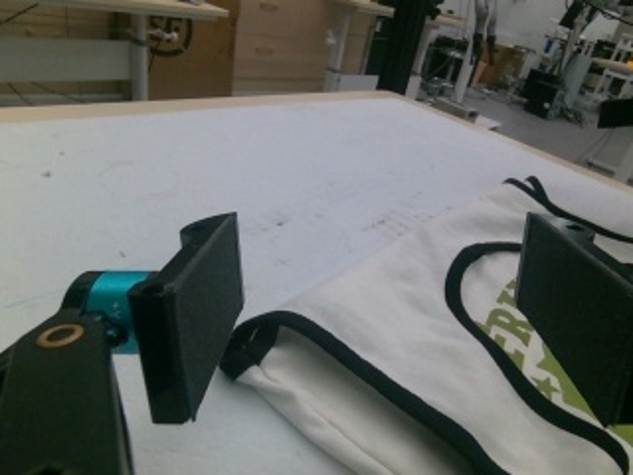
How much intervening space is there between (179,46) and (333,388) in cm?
227.2

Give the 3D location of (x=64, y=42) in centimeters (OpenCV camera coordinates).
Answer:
(-88.9, -68.9, 156.3)

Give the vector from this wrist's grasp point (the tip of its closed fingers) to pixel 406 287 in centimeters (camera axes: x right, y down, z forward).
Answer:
(3.5, 2.1, 13.0)

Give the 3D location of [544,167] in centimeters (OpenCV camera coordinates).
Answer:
(28.2, -8.7, 51.2)

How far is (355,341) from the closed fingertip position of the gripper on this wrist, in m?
0.10

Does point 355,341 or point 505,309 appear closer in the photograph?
point 355,341

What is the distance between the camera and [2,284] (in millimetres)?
196

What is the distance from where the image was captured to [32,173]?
0.28 meters

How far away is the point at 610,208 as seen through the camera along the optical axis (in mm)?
431

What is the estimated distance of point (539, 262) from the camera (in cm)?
9.9

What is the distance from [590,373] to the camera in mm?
79

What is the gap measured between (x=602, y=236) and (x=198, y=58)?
225.6 centimetres

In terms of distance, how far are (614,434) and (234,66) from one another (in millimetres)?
2544

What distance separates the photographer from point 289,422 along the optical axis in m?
0.16

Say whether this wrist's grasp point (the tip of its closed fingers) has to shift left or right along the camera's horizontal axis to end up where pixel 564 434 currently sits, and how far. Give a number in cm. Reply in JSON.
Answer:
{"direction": "right", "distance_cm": 8.8}

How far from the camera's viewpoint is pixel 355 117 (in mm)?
530

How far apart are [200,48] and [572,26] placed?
345.2cm

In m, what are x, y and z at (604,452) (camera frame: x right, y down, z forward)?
(0.119, 0.089, 0.168)

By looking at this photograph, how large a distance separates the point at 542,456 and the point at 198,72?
2.42 meters

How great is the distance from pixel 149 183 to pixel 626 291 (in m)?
0.28

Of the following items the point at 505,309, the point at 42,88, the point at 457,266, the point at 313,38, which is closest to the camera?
the point at 505,309

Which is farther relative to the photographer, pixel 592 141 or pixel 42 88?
pixel 592 141

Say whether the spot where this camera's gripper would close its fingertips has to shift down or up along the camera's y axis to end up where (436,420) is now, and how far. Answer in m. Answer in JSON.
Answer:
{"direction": "down", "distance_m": 0.060}

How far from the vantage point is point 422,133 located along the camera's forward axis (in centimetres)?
53.2

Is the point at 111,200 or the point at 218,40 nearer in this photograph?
the point at 111,200

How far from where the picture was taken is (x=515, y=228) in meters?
0.33

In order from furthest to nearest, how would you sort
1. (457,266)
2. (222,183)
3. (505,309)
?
1. (222,183)
2. (457,266)
3. (505,309)
